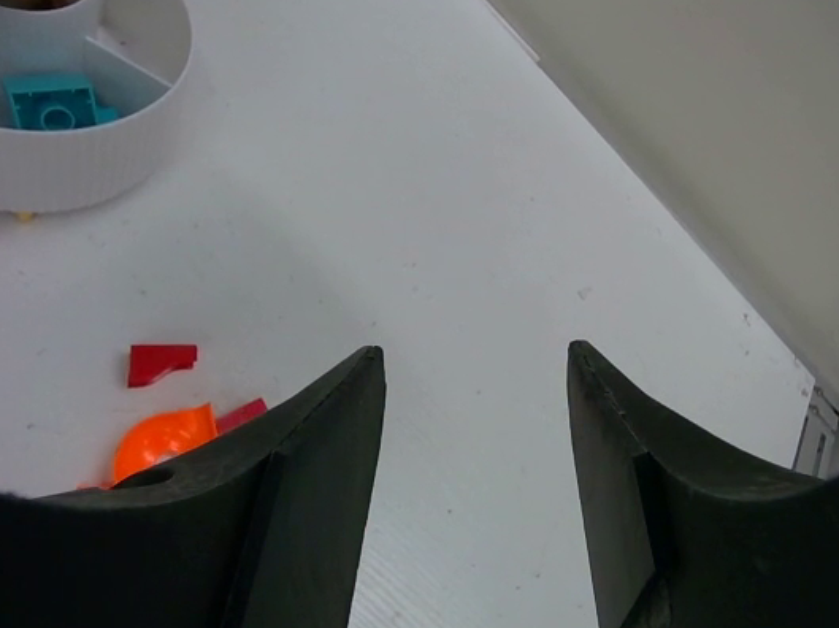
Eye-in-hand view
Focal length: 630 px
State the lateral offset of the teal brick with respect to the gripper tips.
7.6 in to the left.
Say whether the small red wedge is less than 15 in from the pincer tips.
Yep.
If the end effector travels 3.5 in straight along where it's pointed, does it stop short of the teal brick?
Yep.
